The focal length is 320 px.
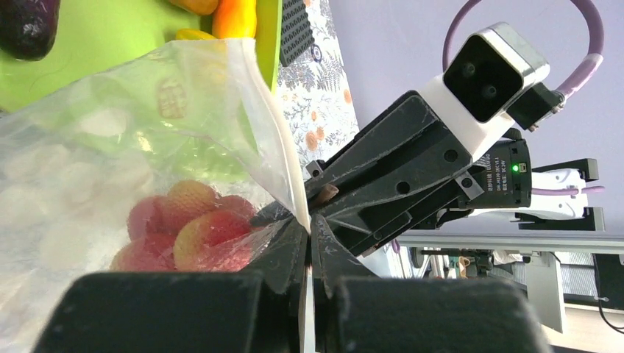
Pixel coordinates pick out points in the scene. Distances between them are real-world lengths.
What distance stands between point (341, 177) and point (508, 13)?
2.174 ft

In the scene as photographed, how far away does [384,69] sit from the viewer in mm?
772

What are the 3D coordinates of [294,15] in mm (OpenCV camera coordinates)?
(-35, -306, 587)

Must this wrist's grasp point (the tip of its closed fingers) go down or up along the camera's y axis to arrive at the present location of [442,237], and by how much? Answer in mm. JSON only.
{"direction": "down", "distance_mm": 131}

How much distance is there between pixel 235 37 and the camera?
1.365ft

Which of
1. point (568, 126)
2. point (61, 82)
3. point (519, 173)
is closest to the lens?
point (519, 173)

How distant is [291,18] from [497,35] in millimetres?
476

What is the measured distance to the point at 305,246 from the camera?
0.10 meters

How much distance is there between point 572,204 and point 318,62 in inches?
20.11

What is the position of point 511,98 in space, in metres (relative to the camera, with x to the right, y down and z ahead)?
(0.110, -0.045, 0.175)

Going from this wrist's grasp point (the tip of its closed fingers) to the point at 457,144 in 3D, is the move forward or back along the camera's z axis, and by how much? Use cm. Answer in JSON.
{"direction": "forward", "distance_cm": 3.0}

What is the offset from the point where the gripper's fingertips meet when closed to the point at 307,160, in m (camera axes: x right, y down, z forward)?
(-0.010, -0.056, 0.464)

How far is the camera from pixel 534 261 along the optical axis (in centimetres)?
97.9

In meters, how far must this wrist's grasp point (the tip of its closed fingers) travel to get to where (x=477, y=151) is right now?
0.12

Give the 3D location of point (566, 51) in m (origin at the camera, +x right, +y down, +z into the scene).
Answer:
(0.478, -0.244, 0.592)

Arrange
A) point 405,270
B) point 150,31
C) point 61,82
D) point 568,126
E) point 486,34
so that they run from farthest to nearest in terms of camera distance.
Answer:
1. point 405,270
2. point 568,126
3. point 150,31
4. point 61,82
5. point 486,34

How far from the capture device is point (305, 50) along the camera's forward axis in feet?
2.05

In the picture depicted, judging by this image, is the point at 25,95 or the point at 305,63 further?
the point at 305,63

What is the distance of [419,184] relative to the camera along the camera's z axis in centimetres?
17.9

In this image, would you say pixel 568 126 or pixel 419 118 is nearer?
pixel 419 118

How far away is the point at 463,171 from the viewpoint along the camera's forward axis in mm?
186

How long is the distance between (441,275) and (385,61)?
36.48 inches

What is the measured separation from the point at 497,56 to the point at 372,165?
89 mm

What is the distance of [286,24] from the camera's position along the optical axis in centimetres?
56.6

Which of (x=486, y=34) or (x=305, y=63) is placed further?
(x=305, y=63)

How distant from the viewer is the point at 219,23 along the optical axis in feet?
1.34

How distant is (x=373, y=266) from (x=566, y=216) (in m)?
0.50
